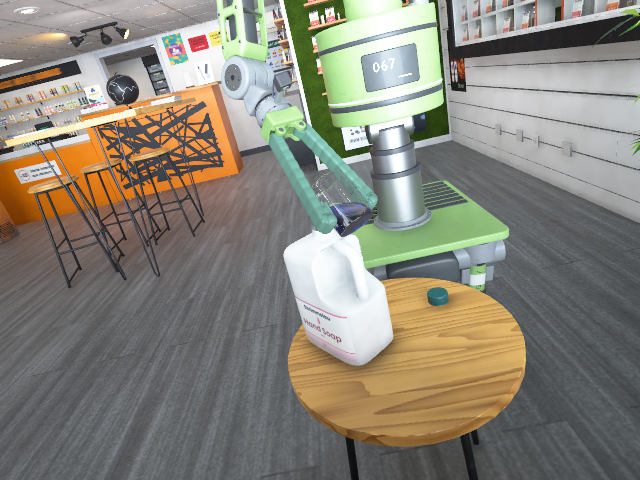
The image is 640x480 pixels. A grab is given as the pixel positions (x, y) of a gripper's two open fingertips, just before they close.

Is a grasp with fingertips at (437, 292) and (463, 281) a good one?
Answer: No

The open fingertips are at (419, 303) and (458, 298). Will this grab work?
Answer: Yes

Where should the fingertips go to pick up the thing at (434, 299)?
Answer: [[423, 300], [453, 297]]

